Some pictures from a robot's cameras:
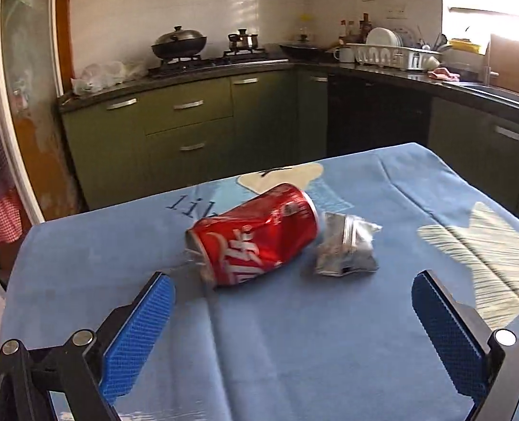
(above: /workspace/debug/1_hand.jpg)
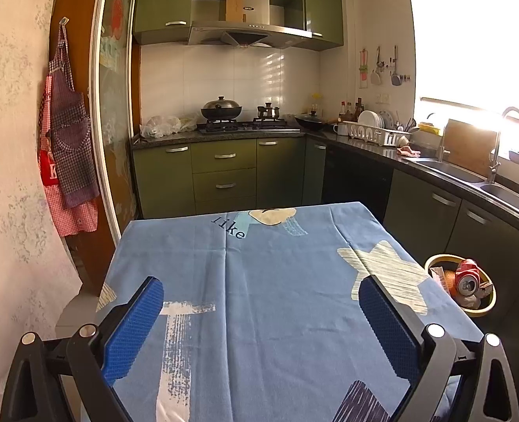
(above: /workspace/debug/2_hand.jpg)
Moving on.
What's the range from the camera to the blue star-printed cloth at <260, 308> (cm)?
35.0
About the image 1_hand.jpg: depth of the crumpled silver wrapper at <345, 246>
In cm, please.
25.1
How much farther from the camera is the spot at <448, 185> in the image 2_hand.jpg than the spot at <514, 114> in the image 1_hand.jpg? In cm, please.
18.3
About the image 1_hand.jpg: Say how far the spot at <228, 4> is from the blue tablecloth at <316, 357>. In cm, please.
208.9
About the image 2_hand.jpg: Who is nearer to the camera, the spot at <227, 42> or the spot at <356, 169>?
spot at <356, 169>
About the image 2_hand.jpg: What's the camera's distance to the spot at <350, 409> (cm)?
19.1
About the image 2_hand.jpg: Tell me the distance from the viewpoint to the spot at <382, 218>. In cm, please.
116.4
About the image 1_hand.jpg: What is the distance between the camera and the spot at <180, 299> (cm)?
24.4
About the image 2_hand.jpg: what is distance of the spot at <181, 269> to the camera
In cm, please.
42.8
